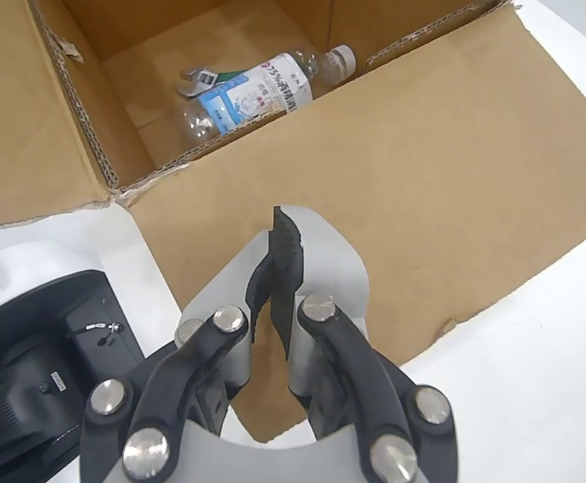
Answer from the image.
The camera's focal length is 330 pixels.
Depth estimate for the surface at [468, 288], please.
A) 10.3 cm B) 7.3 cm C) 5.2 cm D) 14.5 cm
D
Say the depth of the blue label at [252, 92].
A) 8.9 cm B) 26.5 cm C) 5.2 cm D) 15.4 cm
B
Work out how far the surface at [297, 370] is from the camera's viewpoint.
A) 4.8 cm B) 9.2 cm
B
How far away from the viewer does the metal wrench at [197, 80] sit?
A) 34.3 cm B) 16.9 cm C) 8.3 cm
A
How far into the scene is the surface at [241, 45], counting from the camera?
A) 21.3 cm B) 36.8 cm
B
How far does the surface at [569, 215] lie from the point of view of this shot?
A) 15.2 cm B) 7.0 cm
A
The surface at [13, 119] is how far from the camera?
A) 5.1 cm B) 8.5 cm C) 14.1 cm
C
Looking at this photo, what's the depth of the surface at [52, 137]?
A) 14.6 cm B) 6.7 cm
A
